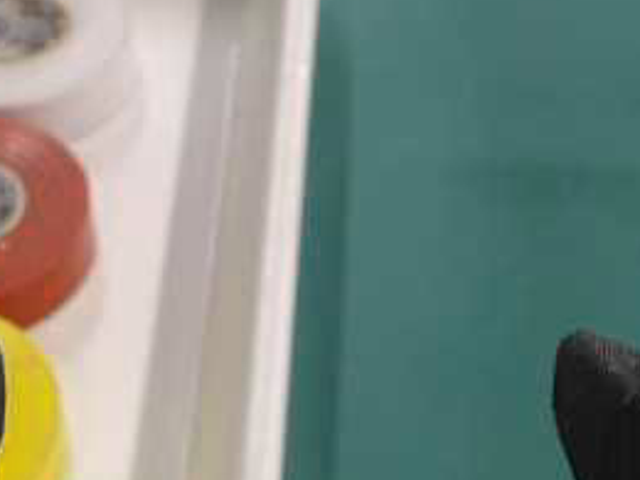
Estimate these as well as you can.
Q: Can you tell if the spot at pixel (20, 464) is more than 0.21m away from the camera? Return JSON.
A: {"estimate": true}
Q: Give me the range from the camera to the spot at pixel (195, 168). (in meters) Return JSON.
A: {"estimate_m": 0.484}
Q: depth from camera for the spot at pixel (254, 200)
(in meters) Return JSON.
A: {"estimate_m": 0.433}
